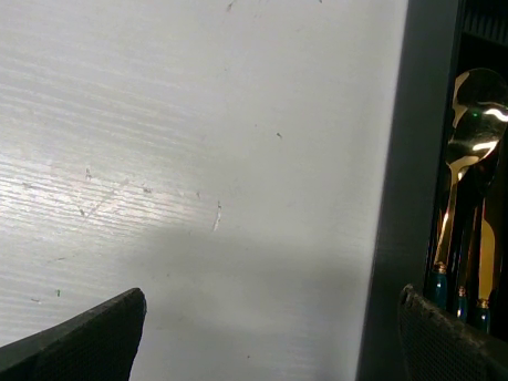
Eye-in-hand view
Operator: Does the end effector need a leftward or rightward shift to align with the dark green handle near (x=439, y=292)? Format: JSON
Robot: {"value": "right"}
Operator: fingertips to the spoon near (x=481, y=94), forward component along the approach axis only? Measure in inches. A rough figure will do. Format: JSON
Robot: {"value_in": 4}
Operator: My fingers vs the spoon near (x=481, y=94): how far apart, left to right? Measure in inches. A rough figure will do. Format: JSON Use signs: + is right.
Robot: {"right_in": 4}
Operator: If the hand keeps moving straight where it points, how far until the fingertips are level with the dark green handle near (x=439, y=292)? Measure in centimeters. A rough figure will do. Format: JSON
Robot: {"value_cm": 4}
